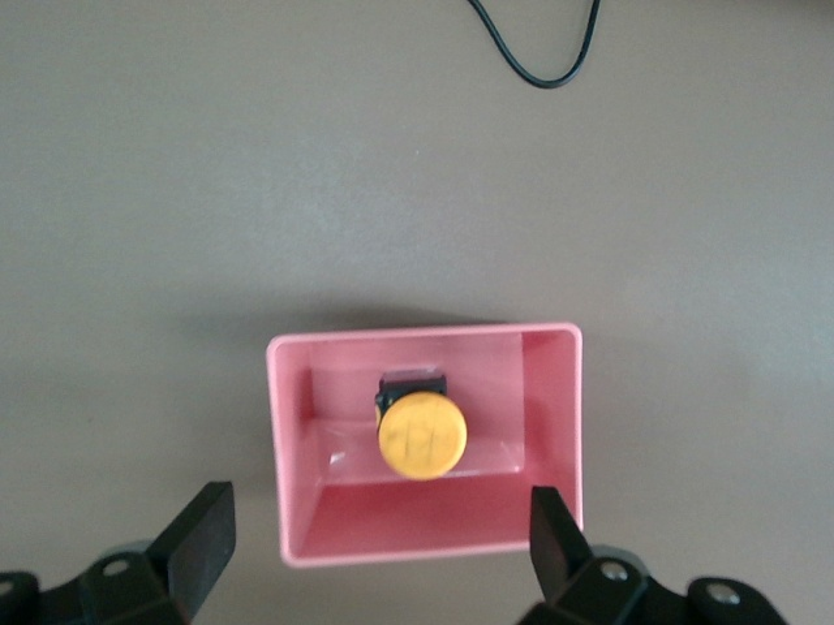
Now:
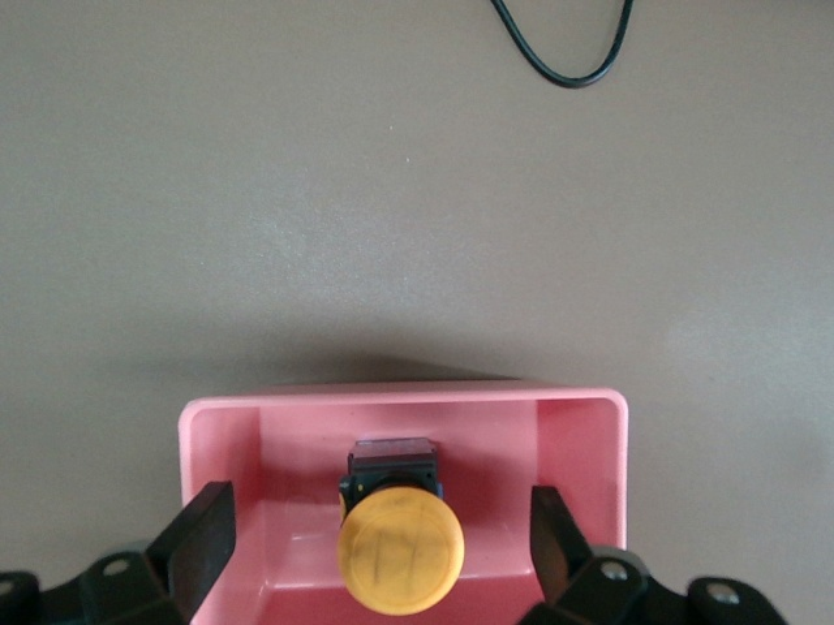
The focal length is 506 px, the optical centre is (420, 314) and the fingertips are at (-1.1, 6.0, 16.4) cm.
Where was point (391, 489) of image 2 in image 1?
[414, 394]
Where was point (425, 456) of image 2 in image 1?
[437, 379]
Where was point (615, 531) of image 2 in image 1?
[574, 428]
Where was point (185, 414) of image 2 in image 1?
[271, 346]
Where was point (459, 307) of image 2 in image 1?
[460, 268]
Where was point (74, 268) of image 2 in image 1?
[162, 245]
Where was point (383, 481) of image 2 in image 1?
[408, 392]
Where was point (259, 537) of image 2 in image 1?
[314, 444]
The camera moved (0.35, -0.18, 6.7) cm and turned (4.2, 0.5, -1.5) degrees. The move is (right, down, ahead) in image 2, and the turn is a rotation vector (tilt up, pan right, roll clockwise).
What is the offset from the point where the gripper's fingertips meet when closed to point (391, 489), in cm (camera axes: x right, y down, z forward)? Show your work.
Match in image 1: (414, 394)
Lens distortion: small
Without the rotation = (414, 394) rotated by (-4.2, -0.5, 1.5) degrees = (407, 432)
Shift in y = 432 - 489 = -57 px
Pixels from centre = 432 - 314 = 118 px
Depth = (focal length * move down - pixels from centre * move ahead) / shift = (506 * (-0.18) - 118 * 6.7) / (-57) = (-91.08 - 790.6) / (-57) = -881.68 / (-57) = 15.5 cm
Right of the camera = (x - centre x) * depth / focal length = (391 - 420) * 15.5 / 506 = -0.9 cm
Down from the camera = (y - centre y) * depth / focal length = (489 - 314) * 15.5 / 506 = 5.4 cm
Offset = (right, down, depth) - fingertips = (-0.9, 5.4, 15.5) - (-1.1, 6.0, 16.4) = (0.2, -0.6, -0.9) cm
Between the fingers? yes
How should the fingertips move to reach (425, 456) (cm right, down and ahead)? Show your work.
Match in image 1: (437, 379)
Lens distortion: small
Without the rotation = (437, 379) rotated by (-4.2, -0.5, 1.5) degrees = (431, 417)
Shift in y = 417 - 456 = -39 px
Pixels from centre = 417 - 314 = 103 px
Depth = (focal length * move down - pixels from centre * move ahead) / shift = (506 * (-0.18) - 103 * 6.7) / (-39) = (-91.08 - 690.1) / (-39) = -781.18 / (-39) = 20.0 cm
Right of the camera = (x - centre x) * depth / focal length = (425 - 420) * 20.0 / 506 = 0.2 cm
Down from the camera = (y - centre y) * depth / focal length = (456 - 314) * 20.0 / 506 = 5.6 cm
Offset = (right, down, depth) - fingertips = (0.2, 5.6, 20.0) - (-1.1, 6.0, 16.4) = (1.3, -0.4, 3.6) cm
Between the fingers? no
